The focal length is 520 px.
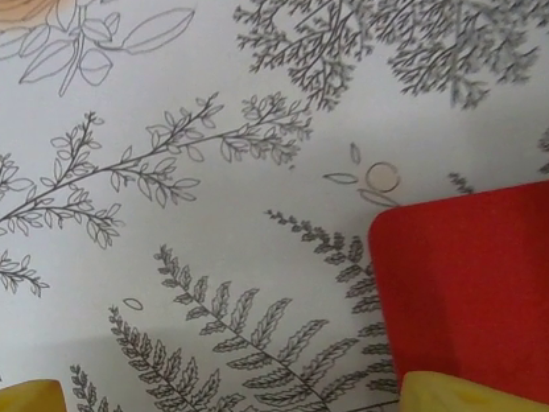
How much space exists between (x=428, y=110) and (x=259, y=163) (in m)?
0.04

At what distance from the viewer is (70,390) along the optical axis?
125 mm

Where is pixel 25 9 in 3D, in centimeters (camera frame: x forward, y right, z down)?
(13.5, -6.8, -5.4)

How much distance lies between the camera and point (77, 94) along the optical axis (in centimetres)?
13.2

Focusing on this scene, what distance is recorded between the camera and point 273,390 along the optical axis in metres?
0.12

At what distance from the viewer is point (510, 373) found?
0.11 metres

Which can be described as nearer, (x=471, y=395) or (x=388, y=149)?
(x=471, y=395)

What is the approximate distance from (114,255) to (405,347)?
0.07 metres

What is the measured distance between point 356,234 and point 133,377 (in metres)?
0.07

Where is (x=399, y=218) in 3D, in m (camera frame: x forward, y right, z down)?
(0.121, 0.028, 0.003)

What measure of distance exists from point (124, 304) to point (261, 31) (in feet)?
0.25

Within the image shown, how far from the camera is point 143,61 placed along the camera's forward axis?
0.431 feet

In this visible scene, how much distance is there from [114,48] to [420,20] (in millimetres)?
77

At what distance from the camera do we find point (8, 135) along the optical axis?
0.13 metres

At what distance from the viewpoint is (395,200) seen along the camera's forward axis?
12.4 cm

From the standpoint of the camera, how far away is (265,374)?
0.402ft

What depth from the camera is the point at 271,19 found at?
0.427 feet

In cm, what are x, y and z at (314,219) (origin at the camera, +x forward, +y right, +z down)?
(12.5, 0.9, 0.3)

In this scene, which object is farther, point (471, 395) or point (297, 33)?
point (297, 33)

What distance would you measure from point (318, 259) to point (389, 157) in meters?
0.03
